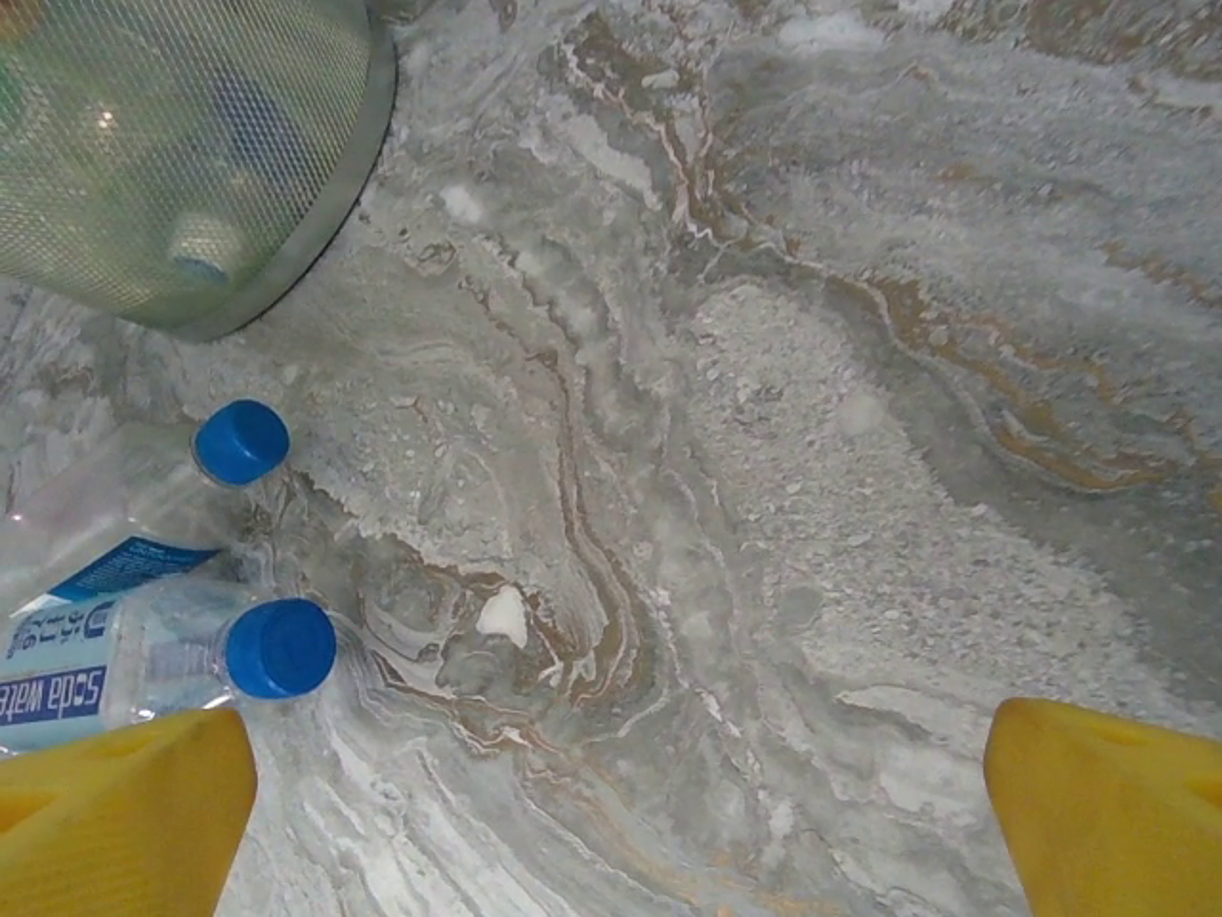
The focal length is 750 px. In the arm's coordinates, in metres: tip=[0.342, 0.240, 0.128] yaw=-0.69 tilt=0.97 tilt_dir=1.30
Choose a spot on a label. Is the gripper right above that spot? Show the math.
Label: pixel (138, 562)
Where the gripper would land: (851, 755)
Gap right in the image ≈ -0.268 m
Gap up in the image ≈ 0.081 m
Image right, in the arm's axes = (cos(yaw), sin(yaw)) = (cos(-0.69), sin(-0.69)) = (0.771, -0.637)
Image up, in the arm's axes = (-sin(yaw), cos(yaw)) = (0.637, 0.771)
Move = gap right * image right + gap up * image up = -0.268 * (0.771, -0.637) + 0.081 * (0.637, 0.771) = (-0.155, 0.233) m
Target = tip + move = (0.342, 0.240) + (-0.155, 0.233) = (0.187, 0.473) m
Length of the move = sqrt((-0.155)^2 + 0.233^2) = 0.280 m
Lined up (within 0.02 m)? 0.280 >= 0.02, so no
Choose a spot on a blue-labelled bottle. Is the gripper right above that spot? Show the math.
Blue-labelled bottle: pixel (176, 644)
Where the gripper would land: (851, 755)
Gap right in the image ≈ -0.209 m
Gap up in the image ≈ 0.041 m
Image right, in the arm's axes = (cos(yaw), sin(yaw)) = (cos(-0.69), sin(-0.69)) = (0.771, -0.637)
Image up, in the arm's axes = (-sin(yaw), cos(yaw)) = (0.637, 0.771)
Move = gap right * image right + gap up * image up = -0.209 * (0.771, -0.637) + 0.041 * (0.637, 0.771) = (-0.135, 0.165) m
Target = tip + move = (0.342, 0.240) + (-0.135, 0.165) = (0.207, 0.405) m
Length of the move = sqrt((-0.135)^2 + 0.165^2) = 0.213 m
Lined up (within 0.02 m)? 0.213 >= 0.02, so no
